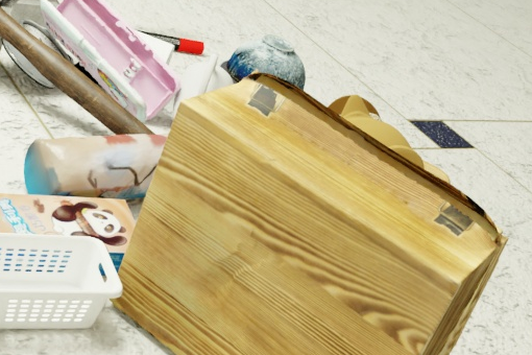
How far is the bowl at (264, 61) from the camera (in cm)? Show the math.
Edge pixels: (223, 64), (305, 72)
True size ≈ 11.6 cm
Size in pixels = √((305 - 223)² + (72 - 64)²) = 82 px
Focal length ≈ 960 px
Depth = focal length · true size / size in pixels = 960 · 11.6 / 82 = 135.8 cm
